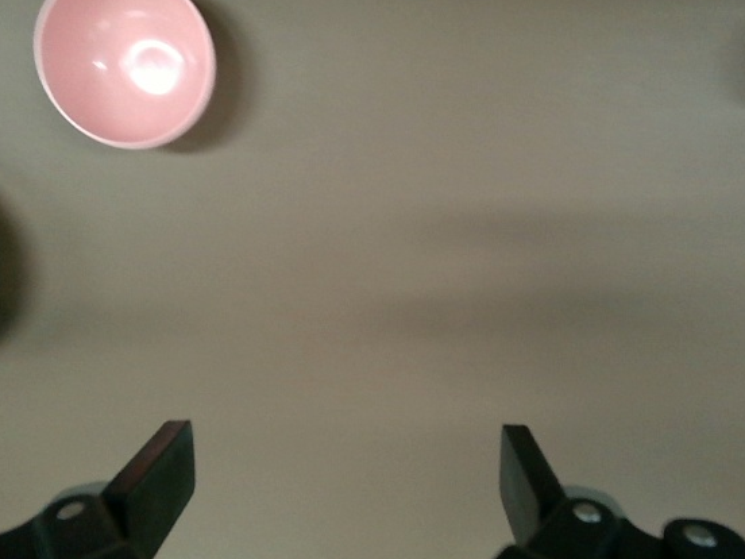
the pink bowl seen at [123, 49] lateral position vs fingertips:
Left 20.8 cm.
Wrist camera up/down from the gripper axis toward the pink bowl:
Up.
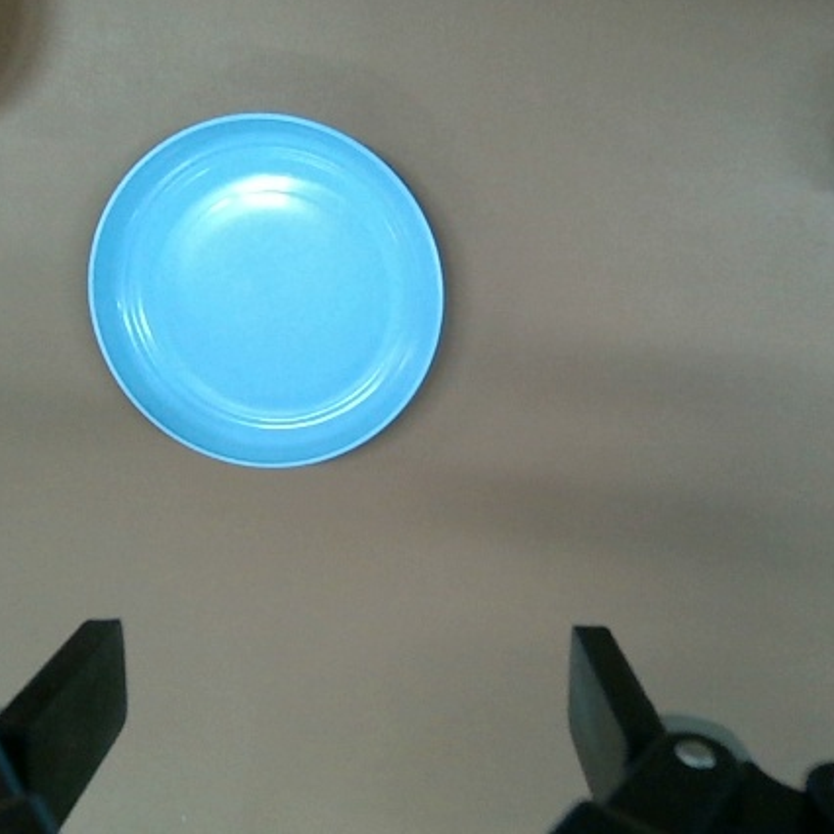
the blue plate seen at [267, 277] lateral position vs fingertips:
Left 6.6 cm.
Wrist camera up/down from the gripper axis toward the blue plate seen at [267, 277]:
Up.
